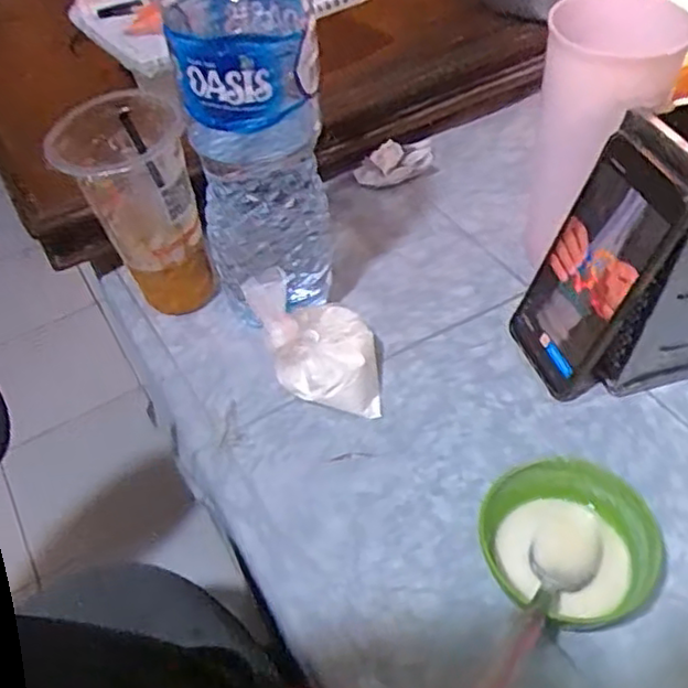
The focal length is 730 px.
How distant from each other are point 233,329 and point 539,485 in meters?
0.271

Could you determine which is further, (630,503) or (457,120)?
(457,120)

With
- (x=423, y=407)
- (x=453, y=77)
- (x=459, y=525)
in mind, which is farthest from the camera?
(x=453, y=77)

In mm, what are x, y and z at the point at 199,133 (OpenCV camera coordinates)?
(-95, -137, 481)

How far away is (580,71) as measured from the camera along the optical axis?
471 mm

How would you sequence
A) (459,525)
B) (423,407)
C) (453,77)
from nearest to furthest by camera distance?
1. (459,525)
2. (423,407)
3. (453,77)

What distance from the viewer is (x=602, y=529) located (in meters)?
0.425

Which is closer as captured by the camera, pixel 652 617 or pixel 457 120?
pixel 652 617

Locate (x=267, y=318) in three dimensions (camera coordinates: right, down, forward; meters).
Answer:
(-0.052, -0.017, 0.494)

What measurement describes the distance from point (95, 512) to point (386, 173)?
3.394ft

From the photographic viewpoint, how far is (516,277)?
0.600 m

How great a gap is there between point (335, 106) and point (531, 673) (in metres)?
0.487

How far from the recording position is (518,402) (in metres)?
0.509

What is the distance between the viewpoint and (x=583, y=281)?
1.561ft

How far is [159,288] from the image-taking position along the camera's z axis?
22.05 inches

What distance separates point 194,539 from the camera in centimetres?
132.8

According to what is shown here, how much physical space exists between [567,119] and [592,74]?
42 millimetres

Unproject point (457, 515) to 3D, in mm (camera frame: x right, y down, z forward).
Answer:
(71, 107, 458)

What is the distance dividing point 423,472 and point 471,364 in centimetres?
9.7

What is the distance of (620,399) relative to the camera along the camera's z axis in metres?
0.504

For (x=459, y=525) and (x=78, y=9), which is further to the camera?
(x=78, y=9)

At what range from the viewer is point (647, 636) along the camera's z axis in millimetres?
402

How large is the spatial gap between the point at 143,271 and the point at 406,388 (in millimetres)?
212
